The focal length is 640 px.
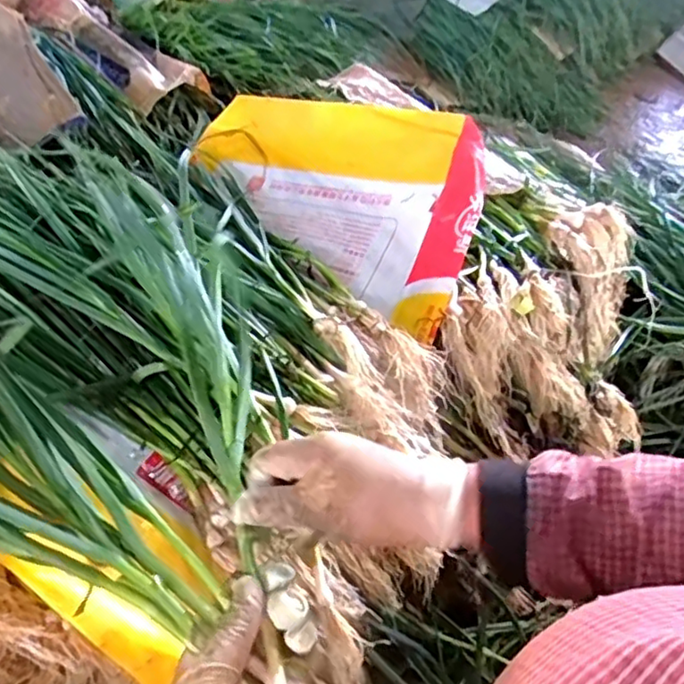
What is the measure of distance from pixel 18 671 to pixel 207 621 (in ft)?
0.572

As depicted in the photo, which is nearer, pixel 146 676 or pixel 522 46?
pixel 146 676

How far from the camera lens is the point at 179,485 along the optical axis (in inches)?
22.07

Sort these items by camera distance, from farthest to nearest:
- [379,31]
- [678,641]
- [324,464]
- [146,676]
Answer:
[379,31] → [146,676] → [324,464] → [678,641]

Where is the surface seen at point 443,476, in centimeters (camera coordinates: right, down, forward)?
(6.1, 8.0, 38.6)

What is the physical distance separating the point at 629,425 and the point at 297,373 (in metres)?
0.436

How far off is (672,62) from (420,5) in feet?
2.472

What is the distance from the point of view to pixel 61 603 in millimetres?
443

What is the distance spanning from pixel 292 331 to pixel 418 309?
14.1 cm

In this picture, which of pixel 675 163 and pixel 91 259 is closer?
pixel 91 259

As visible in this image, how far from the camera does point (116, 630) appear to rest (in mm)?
439

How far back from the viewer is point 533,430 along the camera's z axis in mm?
720

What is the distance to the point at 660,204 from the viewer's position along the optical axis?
116.0cm

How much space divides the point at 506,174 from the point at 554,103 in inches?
33.98

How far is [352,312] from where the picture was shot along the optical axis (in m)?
0.687

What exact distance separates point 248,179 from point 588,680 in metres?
0.743

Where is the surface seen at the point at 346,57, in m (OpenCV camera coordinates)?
(0.010, -0.589, 1.336)

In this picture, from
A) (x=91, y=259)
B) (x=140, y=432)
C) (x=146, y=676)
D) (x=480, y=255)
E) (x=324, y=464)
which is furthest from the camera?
(x=480, y=255)

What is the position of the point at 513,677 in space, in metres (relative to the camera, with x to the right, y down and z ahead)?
(0.074, 0.145, 0.279)

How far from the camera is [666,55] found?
1761 mm

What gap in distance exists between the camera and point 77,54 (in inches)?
41.81

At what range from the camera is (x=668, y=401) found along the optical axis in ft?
3.150

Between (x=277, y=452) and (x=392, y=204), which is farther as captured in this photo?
(x=392, y=204)
